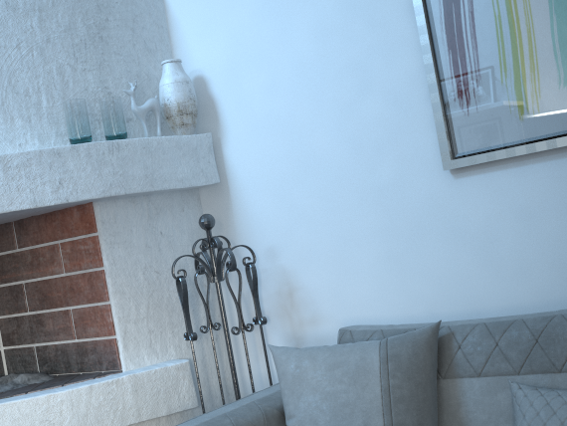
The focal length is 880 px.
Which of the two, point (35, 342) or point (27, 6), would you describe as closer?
point (27, 6)

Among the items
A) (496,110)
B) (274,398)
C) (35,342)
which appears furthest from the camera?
(35,342)

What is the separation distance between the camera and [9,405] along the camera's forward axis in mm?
3321

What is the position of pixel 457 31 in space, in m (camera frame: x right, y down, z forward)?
(0.62, -0.65, 3.18)

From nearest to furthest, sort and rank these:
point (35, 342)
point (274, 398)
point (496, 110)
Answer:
point (274, 398) < point (496, 110) < point (35, 342)

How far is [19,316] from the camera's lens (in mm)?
3967

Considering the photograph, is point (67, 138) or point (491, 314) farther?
point (67, 138)

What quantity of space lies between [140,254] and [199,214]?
39 centimetres

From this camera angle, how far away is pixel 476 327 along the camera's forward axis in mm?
2615

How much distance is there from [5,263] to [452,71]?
85.1 inches

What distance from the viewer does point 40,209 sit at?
3.52 metres

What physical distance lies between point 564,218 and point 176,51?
1890 mm

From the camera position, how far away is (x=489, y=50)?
312 cm

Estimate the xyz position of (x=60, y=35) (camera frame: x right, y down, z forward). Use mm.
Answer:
(-932, -741, 3655)

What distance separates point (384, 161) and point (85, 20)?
141 centimetres

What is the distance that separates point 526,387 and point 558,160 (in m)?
0.96

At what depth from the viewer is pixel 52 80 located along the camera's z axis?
362 cm

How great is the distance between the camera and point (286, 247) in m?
3.75

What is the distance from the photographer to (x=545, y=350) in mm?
2453

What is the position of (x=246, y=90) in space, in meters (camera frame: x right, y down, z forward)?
(-0.16, -0.53, 3.80)

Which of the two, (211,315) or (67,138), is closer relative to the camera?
(67,138)

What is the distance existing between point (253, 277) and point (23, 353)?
3.86ft

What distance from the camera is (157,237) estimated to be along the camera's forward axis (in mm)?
3782
